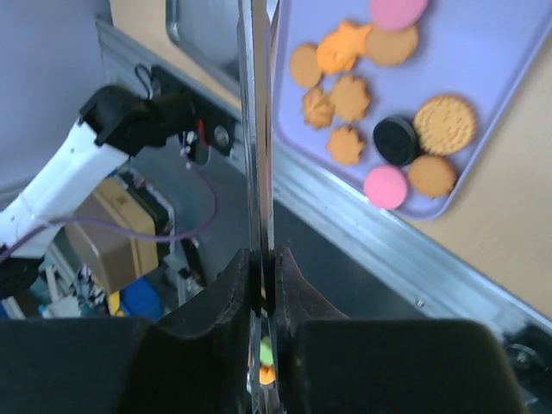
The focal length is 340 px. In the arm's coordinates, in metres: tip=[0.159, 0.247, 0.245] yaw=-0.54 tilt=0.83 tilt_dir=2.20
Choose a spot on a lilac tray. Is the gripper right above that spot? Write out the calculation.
Lilac tray: at (478, 47)
Spot straight below the gripper: (450, 132)
Offset right in the picture ≈ 0.000 m
Offset up in the picture ≈ 0.061 m
Picture right, in the arm's axes = (cos(yaw), sin(yaw)) = (cos(-0.54), sin(-0.54)) = (0.858, -0.514)
Picture up, in the arm's axes = (-sin(yaw), cos(yaw)) = (0.514, 0.858)
Move = offset right × picture right + offset up × picture up = 0.000 × (0.858, -0.514) + 0.061 × (0.514, 0.858) = (0.031, 0.052) m
New position = tip + move = (0.159, 0.247) + (0.031, 0.052) = (0.190, 0.299) m
Distance to move = √(0.031² + 0.052²) = 0.061 m
Lined up (within 0.02 m)? 0.061 ≥ 0.02, so no
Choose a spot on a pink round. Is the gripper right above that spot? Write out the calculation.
Pink round: at (385, 187)
Spot straight below the gripper: (450, 132)
Offset right in the picture ≈ -0.046 m
Offset up in the picture ≈ -0.067 m
Picture right, in the arm's axes = (cos(yaw), sin(yaw)) = (cos(-0.54), sin(-0.54)) = (0.858, -0.514)
Picture up, in the arm's axes = (-sin(yaw), cos(yaw)) = (0.514, 0.858)
Move = offset right × picture right + offset up × picture up = -0.046 × (0.858, -0.514) + (-0.067) × (0.514, 0.858) = (-0.074, -0.034) m
New position = tip + move = (0.159, 0.247) + (-0.074, -0.034) = (0.085, 0.213) m
Distance to move = √((-0.074)² + (-0.034)²) = 0.081 m
Lined up (within 0.02 m)? 0.081 ≥ 0.02, so no
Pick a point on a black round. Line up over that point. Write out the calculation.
Black round: at (395, 138)
Spot straight below the gripper: (450, 132)
Offset right in the picture ≈ -0.042 m
Offset up in the picture ≈ -0.014 m
Picture right, in the arm's axes = (cos(yaw), sin(yaw)) = (cos(-0.54), sin(-0.54)) = (0.858, -0.514)
Picture up, in the arm's axes = (-sin(yaw), cos(yaw)) = (0.514, 0.858)
Move = offset right × picture right + offset up × picture up = -0.042 × (0.858, -0.514) + (-0.014) × (0.514, 0.858) = (-0.043, 0.010) m
New position = tip + move = (0.159, 0.247) + (-0.043, 0.010) = (0.116, 0.257) m
Distance to move = √((-0.043)² + 0.010²) = 0.044 m
Lined up before moving (within 0.02 m)? 0.044 ≥ 0.02, so no
